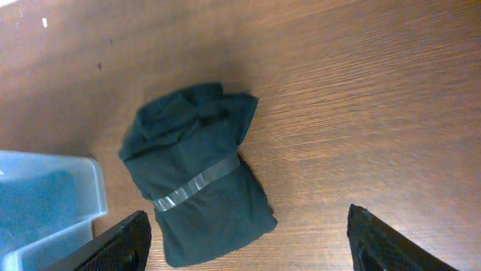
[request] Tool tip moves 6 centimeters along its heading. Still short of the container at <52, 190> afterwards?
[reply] Yes.
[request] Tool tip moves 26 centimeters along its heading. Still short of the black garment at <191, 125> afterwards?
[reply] No.
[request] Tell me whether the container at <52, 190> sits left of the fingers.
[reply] Yes.
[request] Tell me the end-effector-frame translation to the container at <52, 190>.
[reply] 18.9 centimeters left / 8.2 centimeters down / 12.6 centimeters forward.
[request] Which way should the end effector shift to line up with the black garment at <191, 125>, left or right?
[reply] Left.
